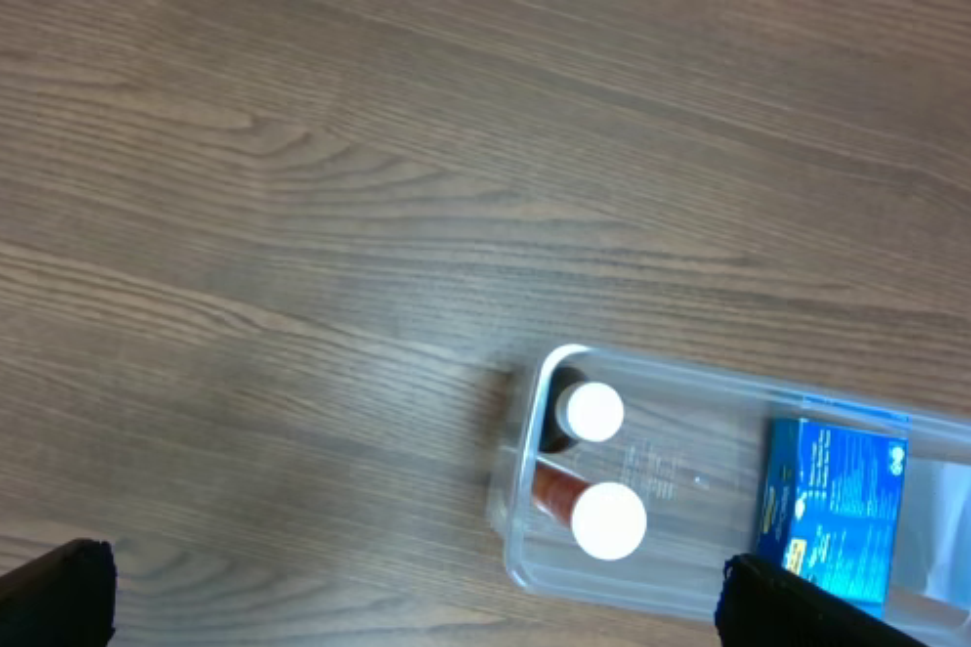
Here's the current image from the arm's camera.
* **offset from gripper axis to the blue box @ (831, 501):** right 0.271 meters, then down 0.195 meters
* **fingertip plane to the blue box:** 0.256 meters
